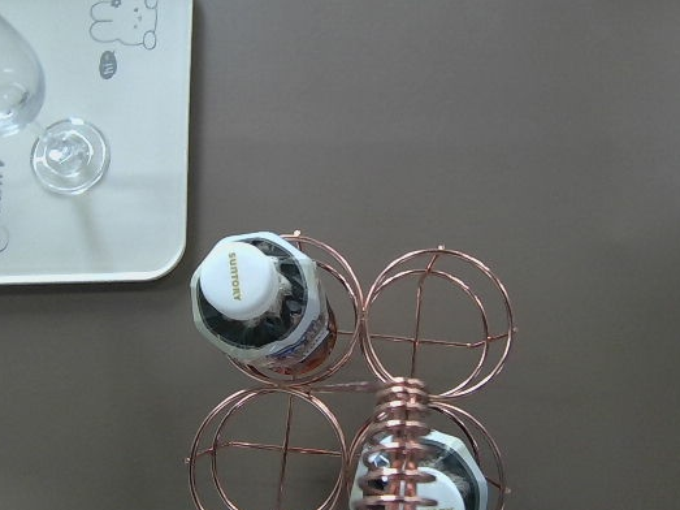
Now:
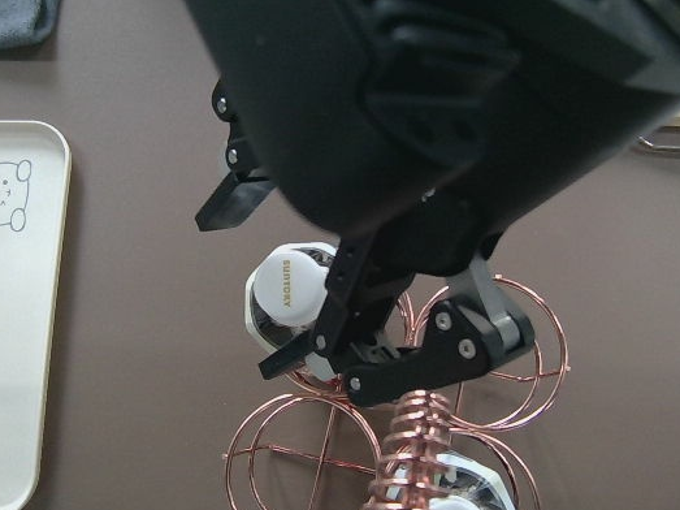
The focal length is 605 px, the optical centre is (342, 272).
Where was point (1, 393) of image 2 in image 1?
[147, 180]
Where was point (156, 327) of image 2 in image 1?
[276, 124]
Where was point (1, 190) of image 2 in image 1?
[133, 16]
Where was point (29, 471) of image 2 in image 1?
[178, 241]
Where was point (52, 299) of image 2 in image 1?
[187, 102]
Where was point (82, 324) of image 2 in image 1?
[212, 123]
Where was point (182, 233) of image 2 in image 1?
[293, 48]
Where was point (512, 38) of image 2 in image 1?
out of view
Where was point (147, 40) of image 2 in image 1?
out of view
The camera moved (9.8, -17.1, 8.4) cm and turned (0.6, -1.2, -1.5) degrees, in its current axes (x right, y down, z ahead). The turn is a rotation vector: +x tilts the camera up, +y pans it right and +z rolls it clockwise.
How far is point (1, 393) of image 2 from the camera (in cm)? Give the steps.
In image 1: (147, 180)
Lens distortion: small
Corrected for the turn = (147, 180) rotated by (-0.6, 1.2, 1.5) degrees = (164, 182)
Parallax in y = 182 - 393 = -211 px
Pixels from centre = 182 - 272 = -90 px
Depth = (focal length · move down - pixels from centre · move ahead) / parallax = (605 · (-17.1) - (-90) · 8.4) / (-211) = (-10345.5 - (-756)) / (-211) = -9589.5 / (-211) = 45.4 cm
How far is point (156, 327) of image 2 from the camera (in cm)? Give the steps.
In image 1: (276, 124)
Lens distortion: small
Corrected for the turn = (276, 124) rotated by (-0.6, 1.2, 1.5) degrees = (293, 129)
Parallax in y = 129 - 327 = -198 px
Pixels from centre = 129 - 272 = -143 px
Depth = (focal length · move down - pixels from centre · move ahead) / parallax = (605 · (-17.1) - (-143) · 8.4) / (-198) = (-10345.5 - (-1201.2)) / (-198) = -9144.3 / (-198) = 46.2 cm
